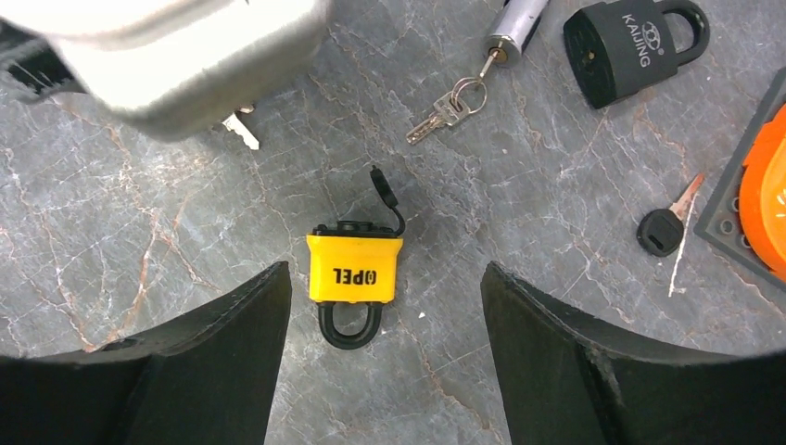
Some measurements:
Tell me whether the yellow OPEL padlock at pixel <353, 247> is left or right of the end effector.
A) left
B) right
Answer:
A
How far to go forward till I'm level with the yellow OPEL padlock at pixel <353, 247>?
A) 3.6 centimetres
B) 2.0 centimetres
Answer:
A
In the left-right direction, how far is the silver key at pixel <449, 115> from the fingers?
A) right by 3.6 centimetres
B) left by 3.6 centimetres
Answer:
A
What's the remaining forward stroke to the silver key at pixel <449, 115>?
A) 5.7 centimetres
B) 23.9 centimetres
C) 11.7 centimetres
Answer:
C
